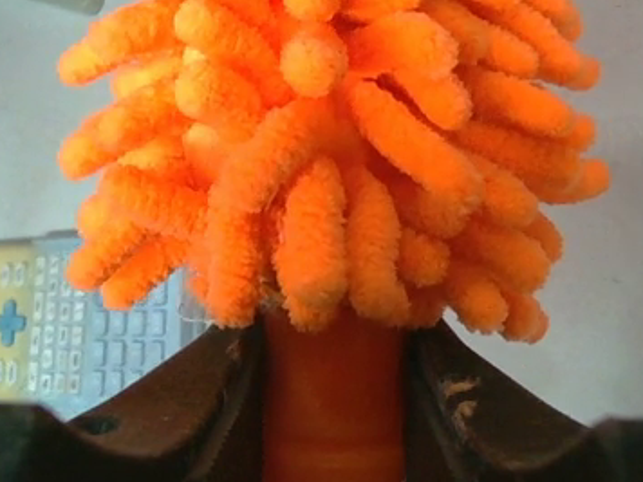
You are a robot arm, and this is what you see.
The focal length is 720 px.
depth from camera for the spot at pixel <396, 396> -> approx. 11.6 centimeters
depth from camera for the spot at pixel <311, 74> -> approx. 9.9 centimeters
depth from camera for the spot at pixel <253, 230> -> approx. 10.0 centimeters
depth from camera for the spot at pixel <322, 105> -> approx. 10.3 centimeters
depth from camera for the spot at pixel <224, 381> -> approx. 9.5 centimeters
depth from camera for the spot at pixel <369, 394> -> approx. 11.3 centimeters
